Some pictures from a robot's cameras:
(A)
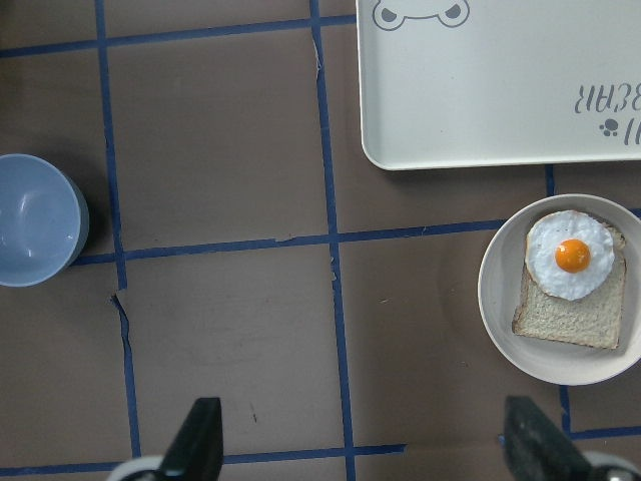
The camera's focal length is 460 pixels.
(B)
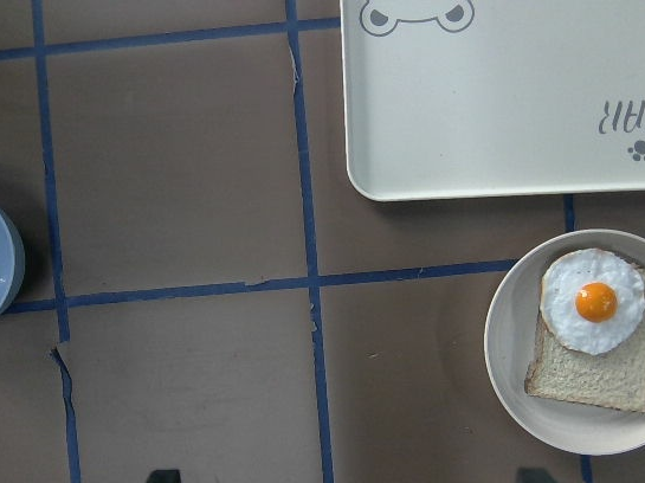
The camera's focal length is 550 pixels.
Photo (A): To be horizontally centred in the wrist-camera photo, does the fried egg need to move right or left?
left
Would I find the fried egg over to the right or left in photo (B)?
right
